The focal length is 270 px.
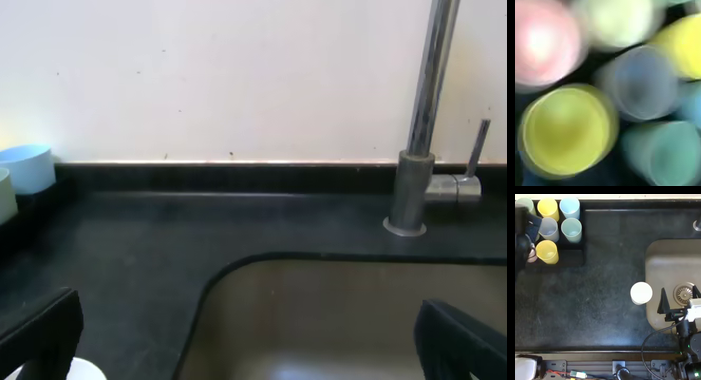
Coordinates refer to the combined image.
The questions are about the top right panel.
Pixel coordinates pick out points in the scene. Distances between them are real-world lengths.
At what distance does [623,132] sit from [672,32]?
0.423 ft

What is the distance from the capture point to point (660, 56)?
26.0cm

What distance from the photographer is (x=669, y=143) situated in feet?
0.90

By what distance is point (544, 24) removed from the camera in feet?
0.72

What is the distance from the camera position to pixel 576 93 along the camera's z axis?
8.95 inches

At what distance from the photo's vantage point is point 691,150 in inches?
11.28

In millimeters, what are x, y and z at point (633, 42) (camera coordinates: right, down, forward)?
(24, -47, 247)

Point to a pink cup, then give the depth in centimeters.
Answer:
(531,37), 21.8 centimeters

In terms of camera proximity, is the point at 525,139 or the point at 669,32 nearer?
the point at 525,139

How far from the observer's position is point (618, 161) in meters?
0.34

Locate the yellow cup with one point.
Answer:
(568, 129)

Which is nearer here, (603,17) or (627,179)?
(603,17)

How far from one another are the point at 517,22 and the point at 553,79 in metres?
0.05

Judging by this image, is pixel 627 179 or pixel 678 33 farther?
pixel 627 179

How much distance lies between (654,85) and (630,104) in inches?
1.23

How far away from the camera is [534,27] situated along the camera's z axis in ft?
0.71

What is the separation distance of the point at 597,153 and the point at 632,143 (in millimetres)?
70

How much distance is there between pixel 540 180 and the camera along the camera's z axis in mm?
304

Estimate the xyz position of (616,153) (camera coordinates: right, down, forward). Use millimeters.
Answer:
(11, 74, 337)
